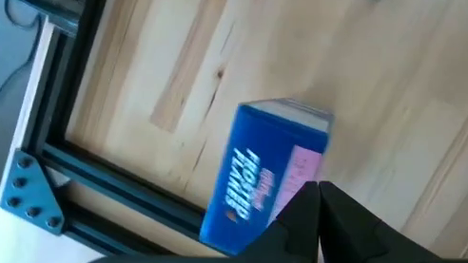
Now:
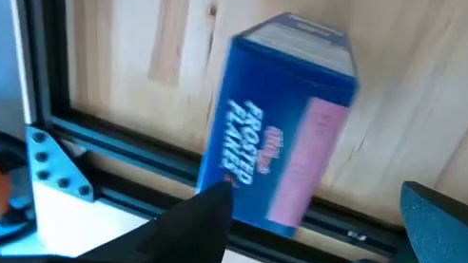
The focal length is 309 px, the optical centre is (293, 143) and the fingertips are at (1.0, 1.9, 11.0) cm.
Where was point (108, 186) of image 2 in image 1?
[80, 220]
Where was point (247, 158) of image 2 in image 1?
[245, 195]
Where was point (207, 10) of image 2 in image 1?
[215, 73]
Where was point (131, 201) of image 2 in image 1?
[100, 237]
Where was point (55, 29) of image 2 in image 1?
[76, 70]
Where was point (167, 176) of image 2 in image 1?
[144, 213]
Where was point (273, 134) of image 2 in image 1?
[265, 175]
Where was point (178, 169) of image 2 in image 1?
[156, 208]
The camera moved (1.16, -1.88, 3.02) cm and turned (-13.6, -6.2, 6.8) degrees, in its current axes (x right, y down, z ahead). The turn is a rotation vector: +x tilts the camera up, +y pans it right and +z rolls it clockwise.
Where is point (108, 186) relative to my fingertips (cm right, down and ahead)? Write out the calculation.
Same point in image 1: (80, 220)
Lens distortion: small
Without the rotation = (80, 220) rotated by (13.6, 6.2, -6.8) degrees = (138, 163)
Parallax in x = 138 - 108 = 30 px
Pixels from centre = 138 - 293 = -155 px
Depth = (focal length · move right - pixels from centre · move ahead) / parallax = (309 · 1.16 - (-155) · 3.02) / 30 = (358.44 - (-468.1)) / 30 = 826.54 / 30 = 27.6 cm
Right of the camera ≈ -16.7 cm
Down from the camera ≈ 3.9 cm
Offset = (right, down, depth) - fingertips = (-16.7, 3.9, 27.6) - (1.0, 1.9, 11.0) = (-17.7, 2.0, 16.6) cm
If I closed now, would that point be between the fingertips? no
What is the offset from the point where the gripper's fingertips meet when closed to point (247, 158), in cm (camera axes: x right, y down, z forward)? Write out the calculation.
Same point in image 1: (245, 195)
Lens distortion: small
Without the rotation = (245, 195) rotated by (13.6, 6.2, -6.8) degrees = (281, 124)
Parallax in x = 281 - 247 = 34 px
Pixels from centre = 281 - 293 = -12 px
Depth = (focal length · move right - pixels from centre · move ahead) / parallax = (309 · 1.16 - (-12) · 3.02) / 34 = (358.44 - (-36.24)) / 34 = 394.68 / 34 = 11.6 cm
Right of the camera = (x - centre x) · depth / focal length = (247 - 293) · 11.6 / 309 = -1.7 cm
Down from the camera = (y - centre y) · depth / focal length = (158 - 143) · 11.6 / 309 = 0.6 cm
Offset = (right, down, depth) - fingertips = (-1.7, 0.6, 11.6) - (1.0, 1.9, 11.0) = (-2.7, -1.3, 0.6) cm
If I closed now, would that point be between the fingertips? maybe
